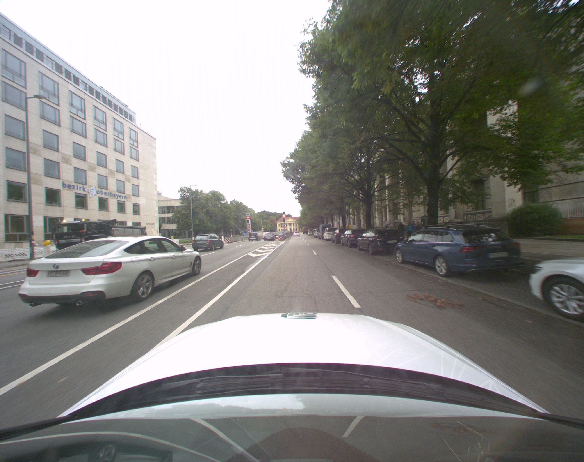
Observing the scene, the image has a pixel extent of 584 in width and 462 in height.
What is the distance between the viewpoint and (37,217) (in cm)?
2215

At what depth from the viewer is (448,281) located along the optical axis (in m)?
6.10

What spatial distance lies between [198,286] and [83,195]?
104 ft

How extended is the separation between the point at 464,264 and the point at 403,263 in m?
3.38

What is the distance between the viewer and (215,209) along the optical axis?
7848 centimetres

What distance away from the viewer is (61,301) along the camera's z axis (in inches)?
133

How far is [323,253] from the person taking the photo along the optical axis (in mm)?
14482

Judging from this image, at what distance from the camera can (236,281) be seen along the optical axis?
263 inches

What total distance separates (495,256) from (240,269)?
26.9 feet

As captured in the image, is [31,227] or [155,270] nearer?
[155,270]

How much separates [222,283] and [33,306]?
3.68 m

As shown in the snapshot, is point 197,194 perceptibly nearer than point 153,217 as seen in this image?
No

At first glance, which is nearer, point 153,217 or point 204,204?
point 153,217

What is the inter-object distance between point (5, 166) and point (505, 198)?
41.9m

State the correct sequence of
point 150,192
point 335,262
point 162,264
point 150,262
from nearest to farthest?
point 150,262
point 162,264
point 335,262
point 150,192

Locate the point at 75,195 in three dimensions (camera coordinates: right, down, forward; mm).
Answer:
(-26383, -4001, 26119)

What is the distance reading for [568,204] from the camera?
15948mm

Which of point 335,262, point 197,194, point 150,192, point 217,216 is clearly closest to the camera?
point 335,262

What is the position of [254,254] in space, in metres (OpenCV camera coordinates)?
(-2.83, 1.69, 15.03)

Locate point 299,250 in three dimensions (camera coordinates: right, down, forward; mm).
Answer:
(307, 1642, 17098)

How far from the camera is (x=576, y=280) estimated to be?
3300 millimetres

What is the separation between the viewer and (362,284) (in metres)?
6.16

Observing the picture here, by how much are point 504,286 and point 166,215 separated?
86.6 metres
